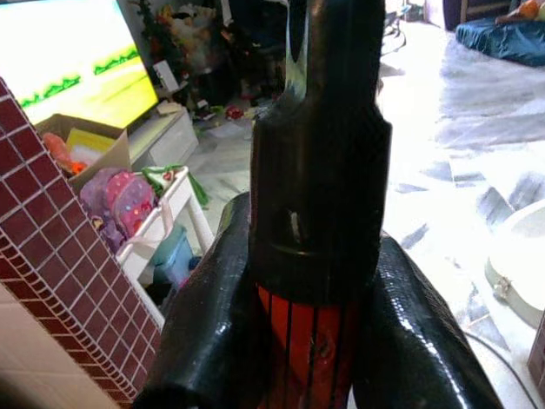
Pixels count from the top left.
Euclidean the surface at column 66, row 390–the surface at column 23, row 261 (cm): 41.5
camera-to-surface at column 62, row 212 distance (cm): 63.3
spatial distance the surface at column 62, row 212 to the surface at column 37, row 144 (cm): 12.3
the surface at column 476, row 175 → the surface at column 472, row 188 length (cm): 8.9
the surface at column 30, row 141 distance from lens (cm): 59.4
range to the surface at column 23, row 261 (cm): 55.4
